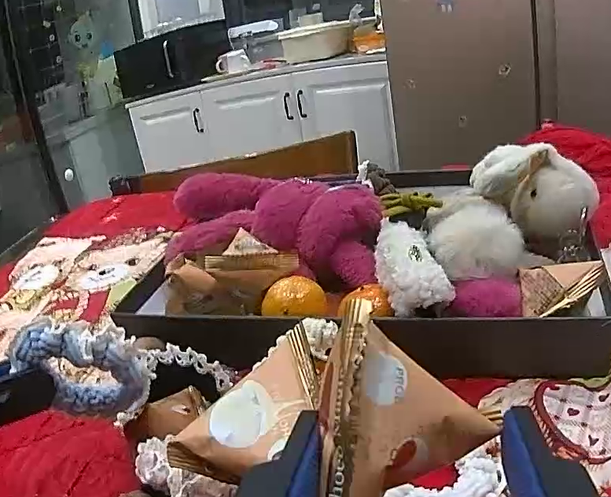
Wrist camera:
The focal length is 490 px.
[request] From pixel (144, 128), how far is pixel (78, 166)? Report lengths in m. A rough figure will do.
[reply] Close to 0.35 metres.
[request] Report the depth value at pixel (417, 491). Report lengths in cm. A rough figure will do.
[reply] Around 17 centimetres.
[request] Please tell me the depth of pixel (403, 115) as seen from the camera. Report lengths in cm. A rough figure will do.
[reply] I'd say 126 centimetres.
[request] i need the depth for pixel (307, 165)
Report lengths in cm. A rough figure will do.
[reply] Around 70 centimetres.
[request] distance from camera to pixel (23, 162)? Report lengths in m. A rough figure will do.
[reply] About 1.78 metres.
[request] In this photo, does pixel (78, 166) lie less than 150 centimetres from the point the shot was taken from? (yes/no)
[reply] No
